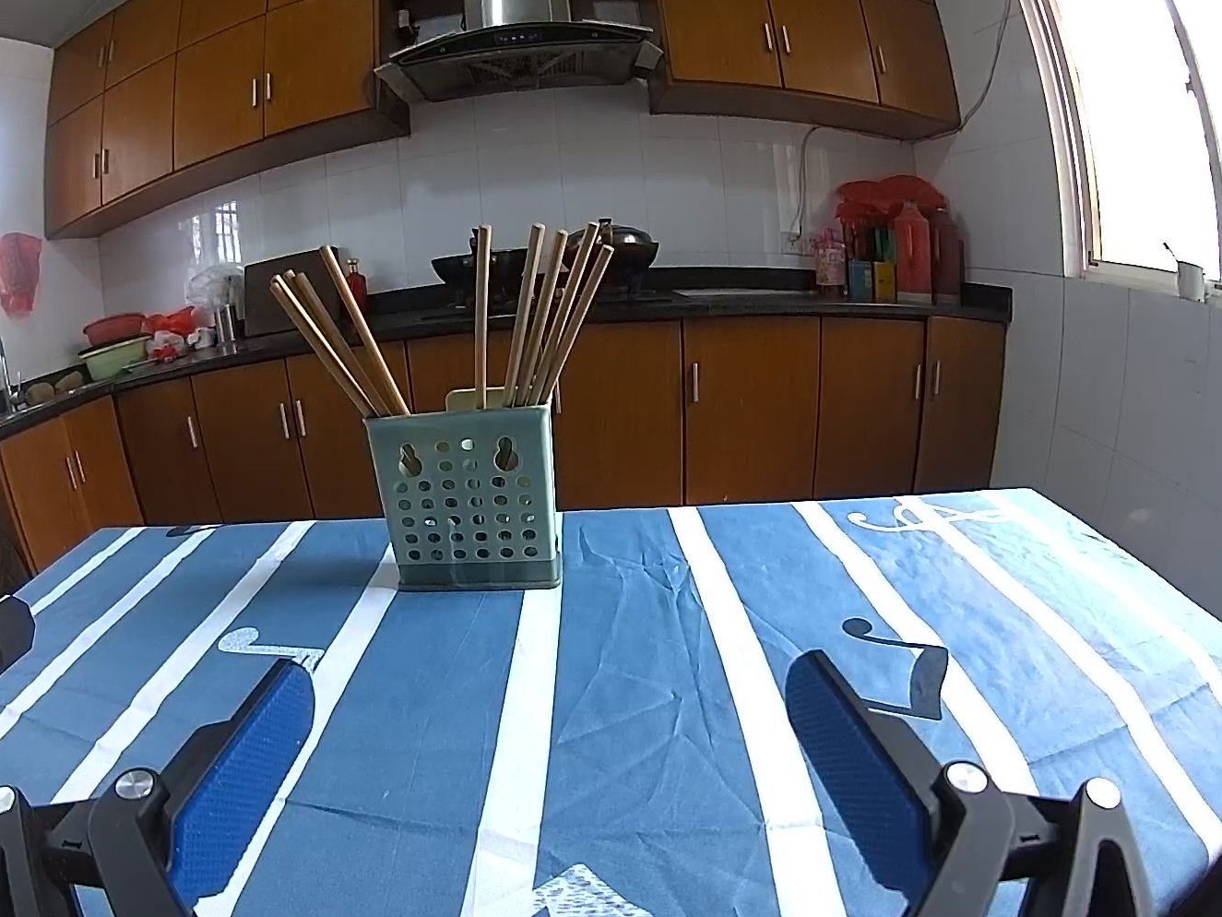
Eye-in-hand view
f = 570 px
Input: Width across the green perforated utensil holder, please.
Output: 129 millimetres
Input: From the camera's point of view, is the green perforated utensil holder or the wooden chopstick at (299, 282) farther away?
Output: The green perforated utensil holder
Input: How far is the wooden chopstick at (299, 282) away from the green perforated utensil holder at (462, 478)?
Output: 178 millimetres
